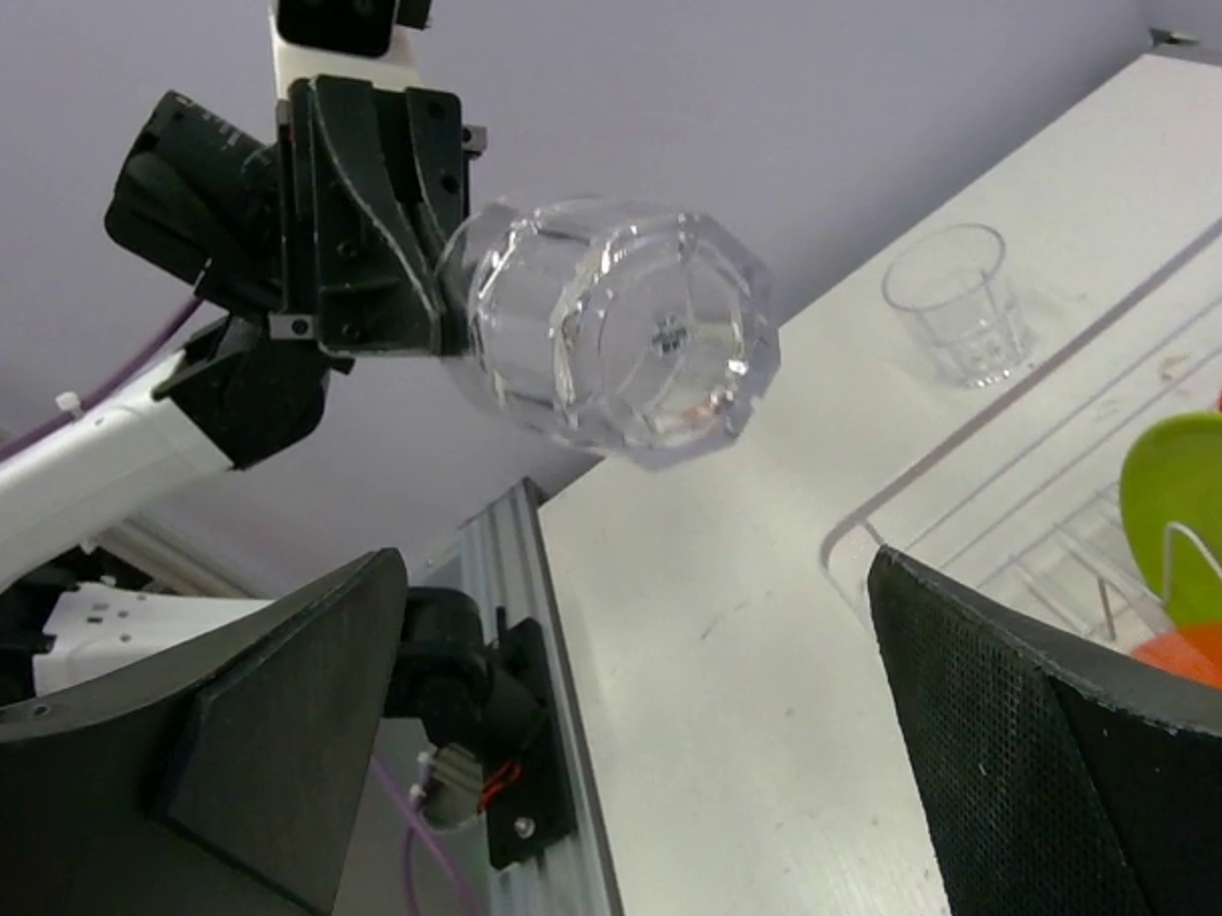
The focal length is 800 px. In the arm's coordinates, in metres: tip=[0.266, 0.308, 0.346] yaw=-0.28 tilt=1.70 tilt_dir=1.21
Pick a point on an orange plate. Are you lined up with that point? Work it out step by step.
Orange plate: pixel (1218, 655)
Spot straight below the gripper: below the image
Error right in the image: about 0.099 m
Error up in the image: about 0.058 m
Image right, in the arm's axes = (cos(yaw), sin(yaw)) = (cos(-0.28), sin(-0.28)) = (0.961, -0.276)
Image up, in the arm's axes = (-sin(yaw), cos(yaw)) = (0.276, 0.961)
Move = error right * image right + error up * image up = 0.099 * (0.961, -0.276) + 0.058 * (0.276, 0.961) = (0.111, 0.028) m
Goal = tip + move = (0.266, 0.308) + (0.111, 0.028) = (0.377, 0.336) m
Length of the move = sqrt(0.111^2 + 0.028^2) = 0.114 m
Lined up (within 0.02 m)? 0.114 >= 0.02, so no
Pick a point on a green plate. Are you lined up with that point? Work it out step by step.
Green plate: pixel (1196, 470)
Spot straight below the gripper: below the image
Error right in the image: about 0.132 m
Error up in the image: about 0.145 m
Image right, in the arm's axes = (cos(yaw), sin(yaw)) = (cos(-0.28), sin(-0.28)) = (0.961, -0.276)
Image up, in the arm's axes = (-sin(yaw), cos(yaw)) = (0.276, 0.961)
Move = error right * image right + error up * image up = 0.132 * (0.961, -0.276) + 0.145 * (0.276, 0.961) = (0.167, 0.103) m
Goal = tip + move = (0.266, 0.308) + (0.167, 0.103) = (0.433, 0.411) m
Length of the move = sqrt(0.167^2 + 0.103^2) = 0.196 m
Lined up (within 0.02 m)? 0.196 >= 0.02, so no
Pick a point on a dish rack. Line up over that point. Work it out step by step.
Dish rack: pixel (1027, 530)
Spot straight below the gripper: below the image
Error right in the image: about 0.060 m
Error up in the image: about 0.226 m
Image right, in the arm's axes = (cos(yaw), sin(yaw)) = (cos(-0.28), sin(-0.28)) = (0.961, -0.276)
Image up, in the arm's axes = (-sin(yaw), cos(yaw)) = (0.276, 0.961)
Move = error right * image right + error up * image up = 0.060 * (0.961, -0.276) + 0.226 * (0.276, 0.961) = (0.120, 0.201) m
Goal = tip + move = (0.266, 0.308) + (0.120, 0.201) = (0.386, 0.509) m
Length of the move = sqrt(0.120^2 + 0.201^2) = 0.234 m
Already lined up (within 0.02 m)? 0.234 >= 0.02, so no
